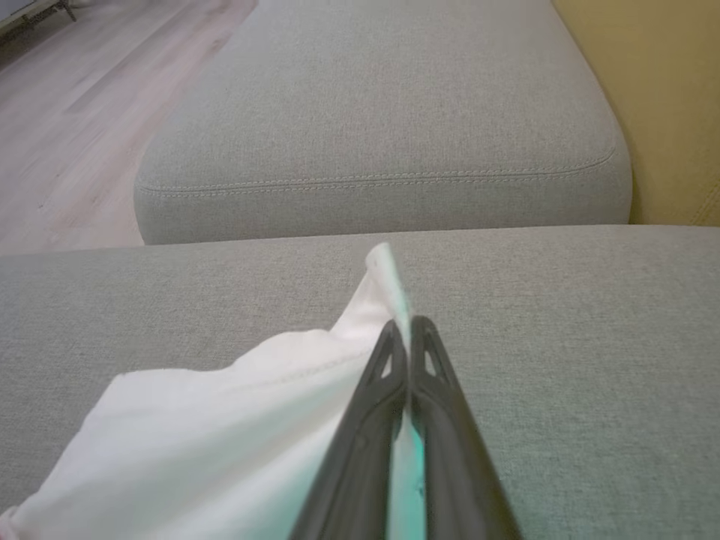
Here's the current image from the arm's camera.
Question: the depth at the surface at 13,46 (mm)?
Answer: 2253

Question: Judging by depth only, is the surface at 154,120 nearer to the viewer than the surface at 515,353?
Answer: No

Question: Is the surface at 650,292 nearer the camera than the surface at 718,427, or is it the reverse?
Answer: surface at 718,427

Question: How far off is the surface at 114,55 from whoever took this picture (mm)?
Answer: 1807

Question: i need the depth for the surface at 705,405
Answer in mm.
Answer: 144

